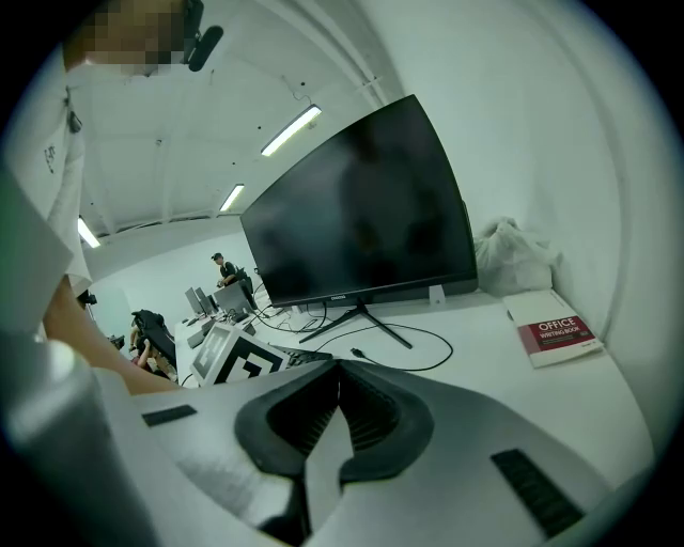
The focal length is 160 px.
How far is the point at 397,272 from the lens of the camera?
31.1 centimetres

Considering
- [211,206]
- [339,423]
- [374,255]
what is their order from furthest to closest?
[211,206], [374,255], [339,423]

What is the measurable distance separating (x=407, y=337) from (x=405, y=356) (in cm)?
5.4

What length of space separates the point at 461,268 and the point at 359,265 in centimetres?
19.9

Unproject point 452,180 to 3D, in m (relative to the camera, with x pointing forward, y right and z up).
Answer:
(0.213, 0.182, 0.157)

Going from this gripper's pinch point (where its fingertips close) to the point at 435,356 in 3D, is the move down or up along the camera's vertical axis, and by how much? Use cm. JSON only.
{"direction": "down", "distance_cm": 9.0}

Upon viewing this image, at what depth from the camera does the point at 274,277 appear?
1.643 ft

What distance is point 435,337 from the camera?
28.7cm

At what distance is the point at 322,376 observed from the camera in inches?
3.35

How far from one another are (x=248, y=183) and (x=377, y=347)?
4.345 meters

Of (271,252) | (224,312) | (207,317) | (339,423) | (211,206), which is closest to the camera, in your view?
(339,423)

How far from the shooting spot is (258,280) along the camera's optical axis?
3896 millimetres

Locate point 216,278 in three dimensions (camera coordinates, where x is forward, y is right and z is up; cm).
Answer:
(337.3, -307.6, -7.4)

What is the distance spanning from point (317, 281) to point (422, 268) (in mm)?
254

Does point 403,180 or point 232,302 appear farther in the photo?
point 232,302

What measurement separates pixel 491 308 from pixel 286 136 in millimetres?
2805

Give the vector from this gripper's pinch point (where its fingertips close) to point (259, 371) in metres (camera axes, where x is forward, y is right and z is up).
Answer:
(0.022, -0.071, -0.037)

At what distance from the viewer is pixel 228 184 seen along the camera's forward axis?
288.8 centimetres

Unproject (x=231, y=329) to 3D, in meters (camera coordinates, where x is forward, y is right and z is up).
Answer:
(0.128, -0.103, -0.050)

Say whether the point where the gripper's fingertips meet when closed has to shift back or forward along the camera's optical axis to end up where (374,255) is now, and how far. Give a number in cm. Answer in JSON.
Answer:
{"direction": "forward", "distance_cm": 21.6}

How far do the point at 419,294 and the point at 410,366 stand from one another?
0.719 feet

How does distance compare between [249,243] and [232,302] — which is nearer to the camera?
[249,243]

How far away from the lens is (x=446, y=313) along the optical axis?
0.335m

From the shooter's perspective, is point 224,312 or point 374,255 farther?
point 224,312

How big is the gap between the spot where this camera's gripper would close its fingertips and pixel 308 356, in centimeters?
29.2

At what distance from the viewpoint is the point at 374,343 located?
0.348 m

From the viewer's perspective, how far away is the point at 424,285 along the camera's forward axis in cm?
29.1
